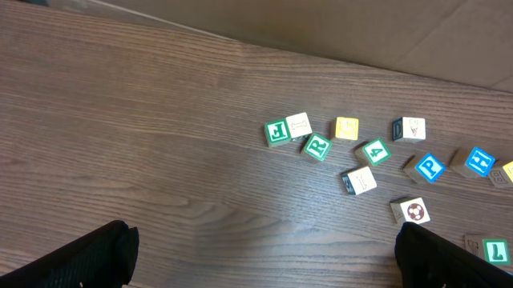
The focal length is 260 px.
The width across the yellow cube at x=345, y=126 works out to 3.5 centimetres.
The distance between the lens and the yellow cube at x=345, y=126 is 35.6 centimetres.
